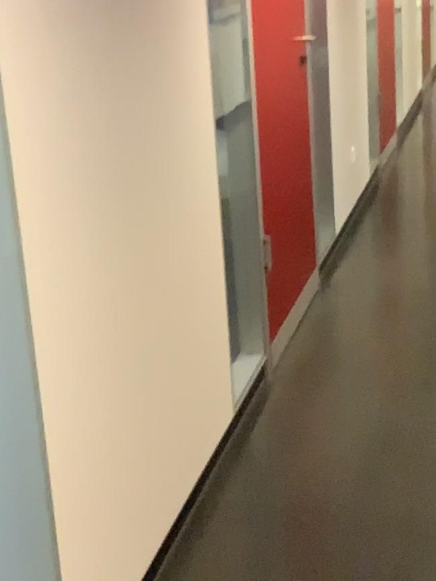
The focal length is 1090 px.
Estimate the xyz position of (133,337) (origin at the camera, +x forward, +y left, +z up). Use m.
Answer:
(2.40, 0.19, -0.10)

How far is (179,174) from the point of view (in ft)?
8.91

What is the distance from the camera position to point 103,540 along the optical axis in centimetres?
226

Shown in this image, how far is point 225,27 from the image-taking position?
340 centimetres

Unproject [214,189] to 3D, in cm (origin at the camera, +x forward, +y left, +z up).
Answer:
(313, 1, 29)

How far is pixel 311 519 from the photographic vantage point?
2.78 metres

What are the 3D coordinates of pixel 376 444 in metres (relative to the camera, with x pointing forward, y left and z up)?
(3.18, -0.46, -0.44)

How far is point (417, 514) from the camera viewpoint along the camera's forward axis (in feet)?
9.10

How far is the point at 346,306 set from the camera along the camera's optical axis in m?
4.38

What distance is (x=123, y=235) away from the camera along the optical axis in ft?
7.60

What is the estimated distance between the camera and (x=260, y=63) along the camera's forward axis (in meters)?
3.75

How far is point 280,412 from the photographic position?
342cm
